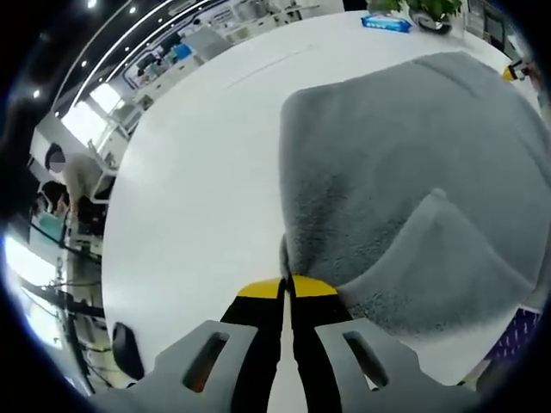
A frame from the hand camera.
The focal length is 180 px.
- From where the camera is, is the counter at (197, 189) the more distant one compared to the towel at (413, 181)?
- yes
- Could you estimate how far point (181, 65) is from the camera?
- roughly 1653 millimetres
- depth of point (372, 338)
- roughly 46 millimetres
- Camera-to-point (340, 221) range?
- roughly 130 millimetres
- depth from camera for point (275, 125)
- roughly 216 millimetres
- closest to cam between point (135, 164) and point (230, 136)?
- point (230, 136)
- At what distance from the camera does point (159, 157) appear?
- roughly 311 millimetres
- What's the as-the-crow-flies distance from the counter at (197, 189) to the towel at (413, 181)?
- roughly 229 millimetres
